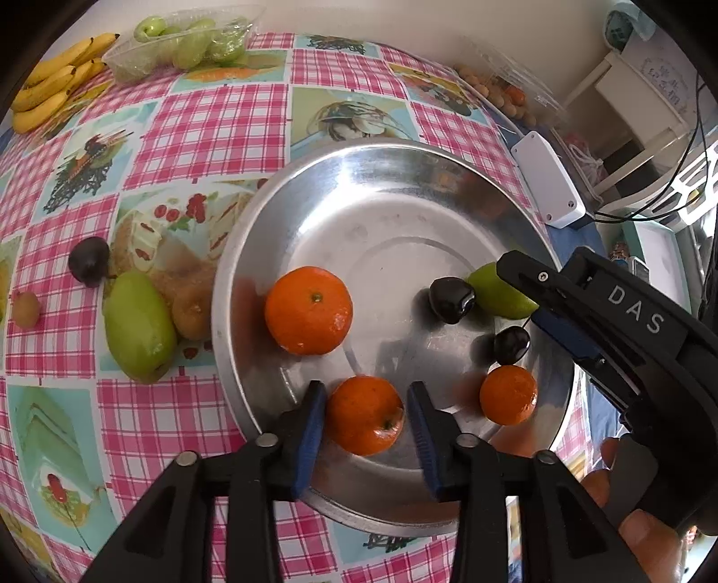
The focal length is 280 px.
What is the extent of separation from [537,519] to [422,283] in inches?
5.69

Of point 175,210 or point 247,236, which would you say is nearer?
point 247,236

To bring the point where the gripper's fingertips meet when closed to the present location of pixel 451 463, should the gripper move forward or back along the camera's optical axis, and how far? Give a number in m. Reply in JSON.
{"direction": "back", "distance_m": 0.060}

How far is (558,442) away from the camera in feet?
0.443

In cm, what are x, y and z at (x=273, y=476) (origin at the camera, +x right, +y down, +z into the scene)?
(-2.5, 4.5, 6.5)

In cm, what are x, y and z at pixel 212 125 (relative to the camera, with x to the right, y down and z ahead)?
(-11.9, -15.0, 15.3)

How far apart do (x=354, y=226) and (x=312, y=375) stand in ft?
0.301

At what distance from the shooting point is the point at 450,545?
127 mm

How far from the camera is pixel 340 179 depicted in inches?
5.88

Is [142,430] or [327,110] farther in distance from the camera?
[327,110]

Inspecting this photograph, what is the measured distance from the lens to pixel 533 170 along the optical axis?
241mm

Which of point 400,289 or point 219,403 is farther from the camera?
point 400,289

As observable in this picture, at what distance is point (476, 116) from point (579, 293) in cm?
31.8

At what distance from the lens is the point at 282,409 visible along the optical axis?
0.116 meters

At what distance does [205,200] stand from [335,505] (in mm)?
179

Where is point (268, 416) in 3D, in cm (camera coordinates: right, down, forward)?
(-3.9, 4.1, 10.3)

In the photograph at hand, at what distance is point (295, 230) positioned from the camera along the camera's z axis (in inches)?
5.59

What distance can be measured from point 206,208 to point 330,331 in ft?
0.368

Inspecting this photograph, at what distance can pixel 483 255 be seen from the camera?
0.191 m

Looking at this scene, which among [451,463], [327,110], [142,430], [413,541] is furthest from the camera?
[327,110]

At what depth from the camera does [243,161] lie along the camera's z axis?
0.506 feet

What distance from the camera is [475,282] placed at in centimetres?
16.7

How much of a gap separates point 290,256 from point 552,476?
0.490 feet

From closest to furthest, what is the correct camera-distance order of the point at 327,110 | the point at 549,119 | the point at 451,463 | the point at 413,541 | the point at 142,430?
the point at 451,463 → the point at 142,430 → the point at 413,541 → the point at 327,110 → the point at 549,119

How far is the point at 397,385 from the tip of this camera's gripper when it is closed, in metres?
0.027

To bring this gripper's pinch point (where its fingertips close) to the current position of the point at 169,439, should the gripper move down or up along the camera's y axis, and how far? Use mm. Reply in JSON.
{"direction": "down", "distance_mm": 28}

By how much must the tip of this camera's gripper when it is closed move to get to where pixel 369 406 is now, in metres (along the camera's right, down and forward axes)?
(0.003, 0.003, -0.020)
